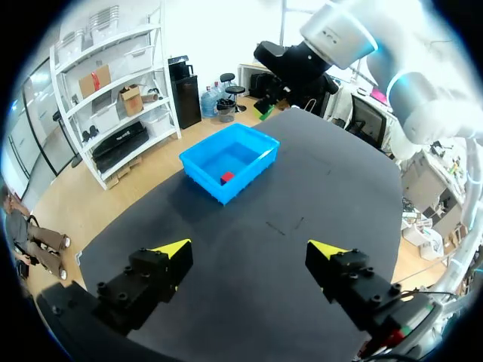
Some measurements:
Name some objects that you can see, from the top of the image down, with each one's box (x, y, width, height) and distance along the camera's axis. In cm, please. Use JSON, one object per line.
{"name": "black stool", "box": [220, 73, 27, 39], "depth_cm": 202.1}
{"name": "black bag", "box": [249, 73, 26, 26], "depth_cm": 243.3}
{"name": "open cardboard box", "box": [119, 84, 24, 32], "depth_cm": 93.9}
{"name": "blue water jug", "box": [201, 86, 18, 32], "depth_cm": 192.4}
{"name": "trash bin", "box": [217, 99, 18, 24], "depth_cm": 188.7}
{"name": "white plastic storage box", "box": [139, 108, 35, 30], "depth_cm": 143.8}
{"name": "blue plastic bin", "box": [180, 124, 100, 81], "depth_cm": 50.3}
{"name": "white metal shelf", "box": [100, 127, 77, 54], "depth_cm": 149.2}
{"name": "red cube", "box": [220, 171, 15, 15], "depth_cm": 38.9}

